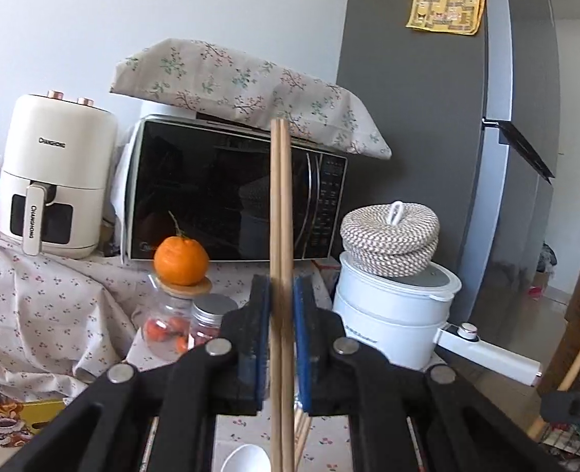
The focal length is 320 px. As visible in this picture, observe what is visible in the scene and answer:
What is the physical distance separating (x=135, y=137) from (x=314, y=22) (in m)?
0.783

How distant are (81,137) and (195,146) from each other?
214mm

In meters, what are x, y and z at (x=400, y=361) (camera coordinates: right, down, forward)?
(0.189, 0.218, 0.493)

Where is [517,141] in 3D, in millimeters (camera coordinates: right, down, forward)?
(558, -213, 601)

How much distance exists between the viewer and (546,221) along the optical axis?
1.004 m

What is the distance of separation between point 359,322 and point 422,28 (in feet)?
2.476

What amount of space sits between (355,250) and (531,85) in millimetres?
692

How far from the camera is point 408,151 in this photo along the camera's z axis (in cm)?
75.2

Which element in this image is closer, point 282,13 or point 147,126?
point 147,126

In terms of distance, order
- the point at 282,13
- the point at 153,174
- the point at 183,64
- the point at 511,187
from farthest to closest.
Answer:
1. the point at 282,13
2. the point at 511,187
3. the point at 153,174
4. the point at 183,64

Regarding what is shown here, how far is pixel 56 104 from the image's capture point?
15.72 inches

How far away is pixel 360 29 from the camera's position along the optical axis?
2.847 feet

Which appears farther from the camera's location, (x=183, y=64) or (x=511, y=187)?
(x=511, y=187)

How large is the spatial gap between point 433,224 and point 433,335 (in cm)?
19.3

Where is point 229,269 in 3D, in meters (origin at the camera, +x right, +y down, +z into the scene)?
(-0.128, 0.073, 0.662)

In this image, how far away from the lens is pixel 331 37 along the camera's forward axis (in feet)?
3.063

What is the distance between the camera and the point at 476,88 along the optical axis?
57.6cm

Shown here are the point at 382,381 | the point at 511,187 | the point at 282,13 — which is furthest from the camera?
the point at 282,13

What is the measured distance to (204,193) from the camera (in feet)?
1.779

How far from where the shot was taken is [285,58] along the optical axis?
2.887ft

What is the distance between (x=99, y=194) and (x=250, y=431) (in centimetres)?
48.5

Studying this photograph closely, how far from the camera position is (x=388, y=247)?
1.468ft
